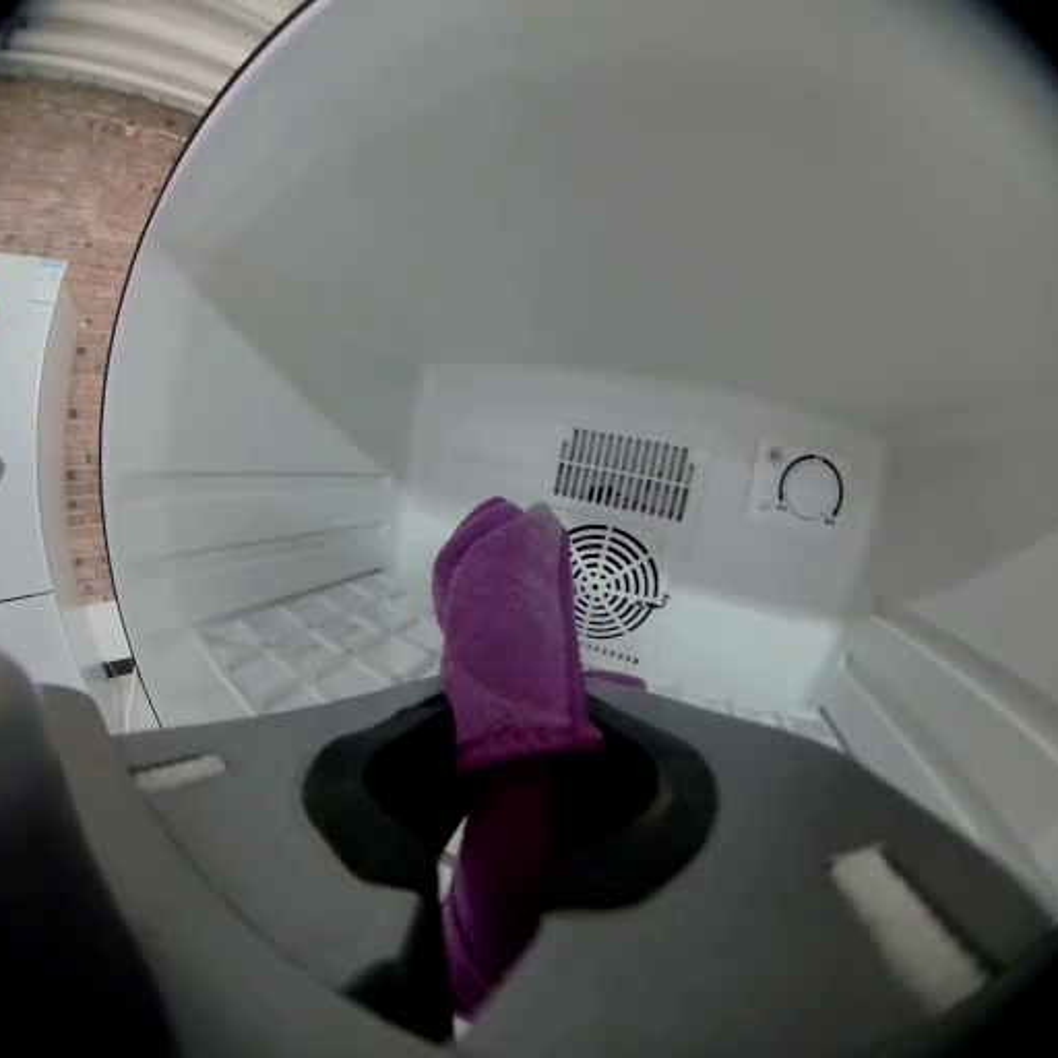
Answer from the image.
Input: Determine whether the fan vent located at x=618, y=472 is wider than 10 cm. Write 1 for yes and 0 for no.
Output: 0
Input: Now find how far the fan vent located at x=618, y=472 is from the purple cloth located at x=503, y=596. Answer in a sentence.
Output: I'd say 12.5 cm.
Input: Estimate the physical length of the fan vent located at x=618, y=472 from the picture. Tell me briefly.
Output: 8.3 cm, roughly.
